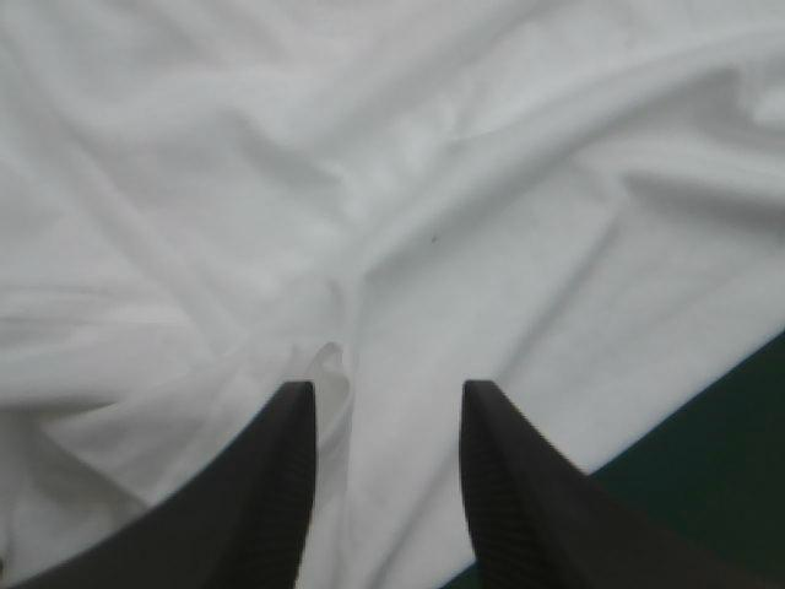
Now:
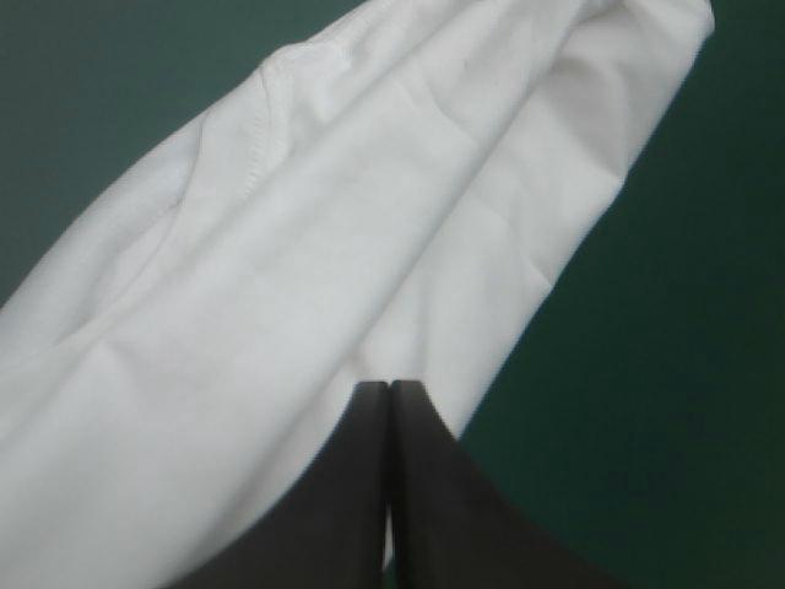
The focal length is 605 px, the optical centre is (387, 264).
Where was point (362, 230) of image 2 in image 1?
[620, 75]
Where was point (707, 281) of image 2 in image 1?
out of view
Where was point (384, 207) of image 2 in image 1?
[643, 63]
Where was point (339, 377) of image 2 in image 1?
[567, 184]
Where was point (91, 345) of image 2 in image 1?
[417, 98]
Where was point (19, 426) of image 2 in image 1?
[367, 134]
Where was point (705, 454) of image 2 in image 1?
out of view
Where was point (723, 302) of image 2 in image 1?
out of view
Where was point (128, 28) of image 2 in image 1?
out of view
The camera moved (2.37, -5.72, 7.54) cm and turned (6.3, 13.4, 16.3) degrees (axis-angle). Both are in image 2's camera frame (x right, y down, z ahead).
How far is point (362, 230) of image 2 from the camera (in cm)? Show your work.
Match in image 1: (620, 75)
Lens distortion: small
Without the rotation = (620, 75) rotated by (-6.3, -13.4, -16.3) degrees = (418, 119)
Disparity in y = 119 − 230 = -111 px
Pixels from centre = 119 − 264 = -145 px
Depth = (focal length × move down − pixels from centre × move ahead) / disparity = (605 × (-5.72) − (-145) × 7.54) / (-111) = (-3460.6 − (-1093.3)) / (-111) = -2367.3 / (-111) = 21.3 cm
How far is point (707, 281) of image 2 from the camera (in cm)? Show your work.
Match in image 1: out of view, so can't triangulate
Depth by eye ≈ 31.5 cm
